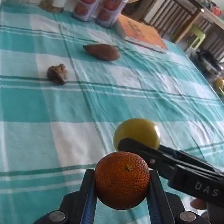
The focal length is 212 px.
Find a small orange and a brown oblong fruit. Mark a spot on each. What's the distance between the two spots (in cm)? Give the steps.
Small orange: pixel (121, 181), depth: about 10.7 cm
Brown oblong fruit: pixel (102, 52), depth: about 48.6 cm
Gap across the image: about 20.1 cm
Depth gap = 48.6 - 10.7 = 37.9 cm
Distance = sqrt(gap across the image^2 + depth gap^2) = sqrt(20.1^2 + 37.9^2) = 42.9 cm
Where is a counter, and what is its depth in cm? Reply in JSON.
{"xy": [27, 134], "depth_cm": 27.9}
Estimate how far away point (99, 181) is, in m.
0.110
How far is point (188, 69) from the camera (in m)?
0.803
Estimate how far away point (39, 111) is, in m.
0.315
